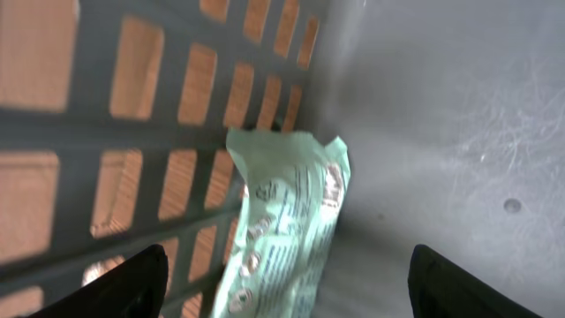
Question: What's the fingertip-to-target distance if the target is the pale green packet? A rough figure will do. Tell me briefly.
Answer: About 0.05 m from the pale green packet.

